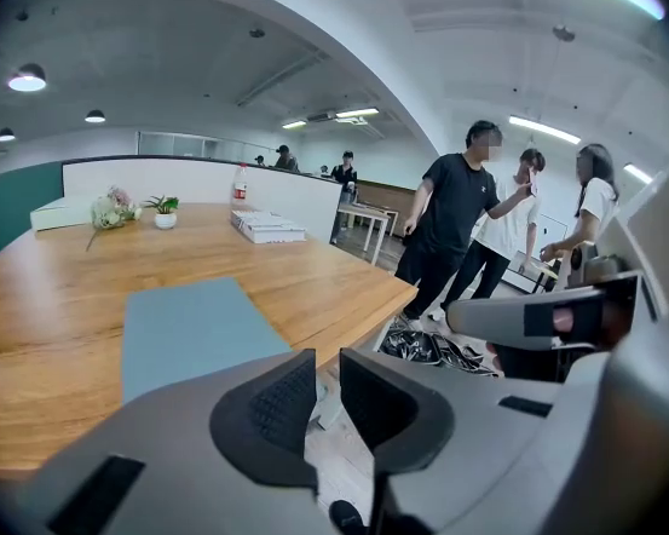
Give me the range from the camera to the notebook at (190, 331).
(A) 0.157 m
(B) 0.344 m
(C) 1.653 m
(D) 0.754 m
A
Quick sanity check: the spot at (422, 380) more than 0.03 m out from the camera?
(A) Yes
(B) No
A
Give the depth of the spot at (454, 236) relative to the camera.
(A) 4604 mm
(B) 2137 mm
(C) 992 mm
C
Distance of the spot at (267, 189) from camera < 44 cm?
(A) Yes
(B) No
B
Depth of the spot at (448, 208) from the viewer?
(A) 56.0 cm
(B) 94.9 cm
B
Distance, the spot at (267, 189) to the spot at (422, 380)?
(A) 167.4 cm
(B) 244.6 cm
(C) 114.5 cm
C
